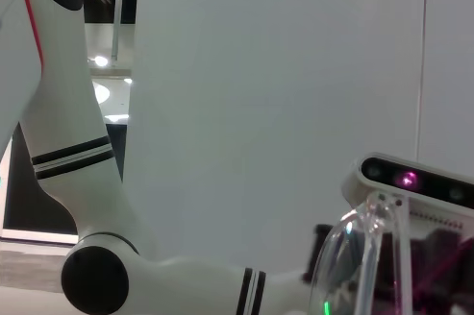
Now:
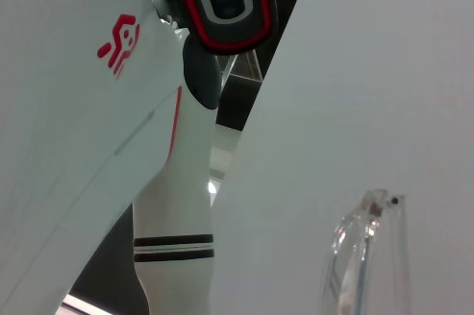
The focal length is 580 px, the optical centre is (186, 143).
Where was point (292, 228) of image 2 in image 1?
[209, 102]
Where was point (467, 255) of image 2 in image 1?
[371, 76]
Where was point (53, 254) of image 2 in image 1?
out of view
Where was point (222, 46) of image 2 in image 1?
out of view
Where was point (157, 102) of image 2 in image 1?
out of view
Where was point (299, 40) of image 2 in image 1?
out of view
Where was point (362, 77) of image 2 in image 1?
out of view
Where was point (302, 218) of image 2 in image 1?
[215, 90]
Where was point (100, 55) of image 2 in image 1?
out of view
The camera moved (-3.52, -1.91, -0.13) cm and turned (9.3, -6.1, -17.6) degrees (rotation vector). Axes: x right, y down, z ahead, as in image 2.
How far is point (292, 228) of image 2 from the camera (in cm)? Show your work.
In image 1: (209, 102)
Lens distortion: small
Without the rotation = (209, 102) rotated by (-9.3, 6.1, 17.6) degrees = (268, 214)
Parallax in x = 268 - 292 = -24 px
Pixels from centre = 268 - 186 = 82 px
Depth = (focal length × move right - pixels from centre × move ahead) / parallax = (580 × (-3.52) - 82 × (-0.13)) / (-24) = (-2041.6 - (-10.66)) / (-24) = -2030.94 / (-24) = 84.6 cm
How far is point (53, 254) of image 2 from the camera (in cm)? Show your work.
In image 1: out of view, so can't triangulate
Estimated depth ≈ 31.5 cm
